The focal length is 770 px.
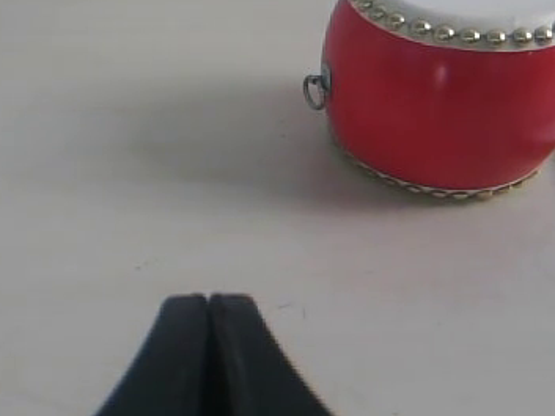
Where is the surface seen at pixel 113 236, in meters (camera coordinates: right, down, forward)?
(-0.083, 0.015, 0.388)

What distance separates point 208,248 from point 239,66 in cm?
18.4

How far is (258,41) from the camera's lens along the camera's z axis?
1.830 ft

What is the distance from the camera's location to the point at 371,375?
33.6cm

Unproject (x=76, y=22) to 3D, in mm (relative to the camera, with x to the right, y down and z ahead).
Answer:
(-152, -140, 566)

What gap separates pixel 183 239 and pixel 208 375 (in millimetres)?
297

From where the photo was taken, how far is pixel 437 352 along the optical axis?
13.77 inches

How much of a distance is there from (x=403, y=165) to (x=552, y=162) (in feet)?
0.332

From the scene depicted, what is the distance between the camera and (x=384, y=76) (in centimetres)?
39.2

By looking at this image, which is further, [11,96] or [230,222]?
[11,96]

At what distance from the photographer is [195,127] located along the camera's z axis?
1.534 ft

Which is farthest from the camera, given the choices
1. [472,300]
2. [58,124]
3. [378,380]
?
[58,124]

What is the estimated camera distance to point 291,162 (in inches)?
17.58

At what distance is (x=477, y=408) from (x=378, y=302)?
2.50 inches

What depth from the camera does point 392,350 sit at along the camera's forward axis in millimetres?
347

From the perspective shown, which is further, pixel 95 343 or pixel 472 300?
pixel 472 300

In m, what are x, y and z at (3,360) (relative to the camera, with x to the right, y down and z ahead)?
(-0.115, 0.064, 0.324)

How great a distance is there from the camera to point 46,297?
353 mm

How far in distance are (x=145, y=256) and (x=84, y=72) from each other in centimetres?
18.6

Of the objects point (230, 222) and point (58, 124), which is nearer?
point (230, 222)

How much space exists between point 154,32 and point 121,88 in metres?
0.084

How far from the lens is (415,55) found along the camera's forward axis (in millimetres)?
379

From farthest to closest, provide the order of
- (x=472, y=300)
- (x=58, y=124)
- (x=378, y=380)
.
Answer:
(x=58, y=124)
(x=472, y=300)
(x=378, y=380)
